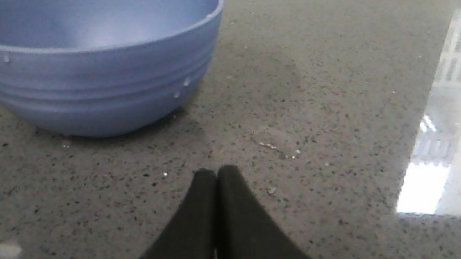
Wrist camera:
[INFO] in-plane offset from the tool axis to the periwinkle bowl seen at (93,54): Left: 0.053 m; up: 0.023 m.
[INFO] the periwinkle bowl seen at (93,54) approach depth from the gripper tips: 0.070 m.
